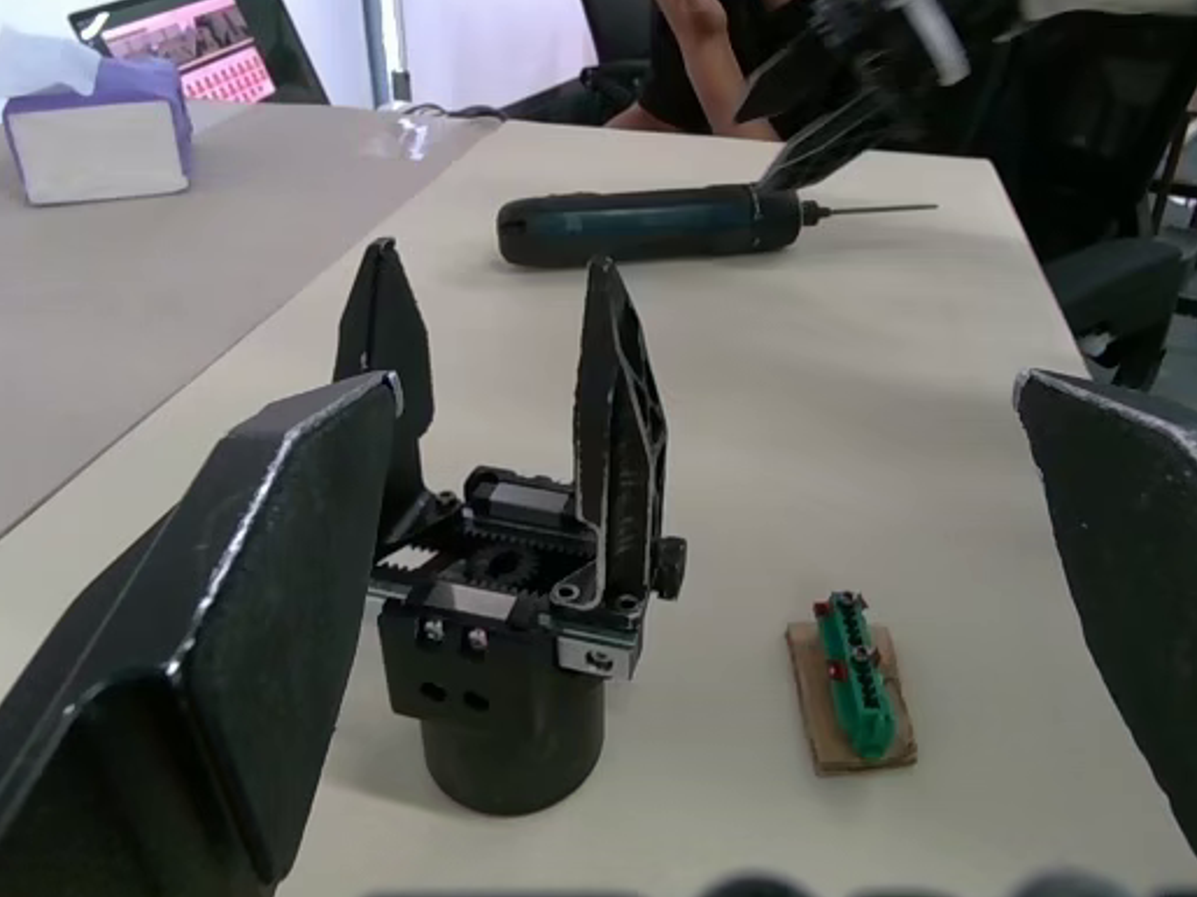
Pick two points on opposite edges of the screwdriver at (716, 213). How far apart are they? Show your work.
Real size ≈ 3.8 cm
Opposite edges: (715, 188), (719, 255)
Size in the image = √((719 − 715)² + (255 − 188)²) = 67 px
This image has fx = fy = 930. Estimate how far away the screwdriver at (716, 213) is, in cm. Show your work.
Distance from the camera = focal length × real size ÷ size in the image = 930 × 3.8 ÷ 67 = 52.7 cm
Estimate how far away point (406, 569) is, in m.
0.209
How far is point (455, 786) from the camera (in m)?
0.223
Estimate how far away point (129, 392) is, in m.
0.399
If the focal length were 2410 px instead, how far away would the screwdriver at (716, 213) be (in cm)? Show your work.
Distance from the camera = focal length × real size ÷ size in the image = 2410 × 3.8 ÷ 67 = 136.7 cm
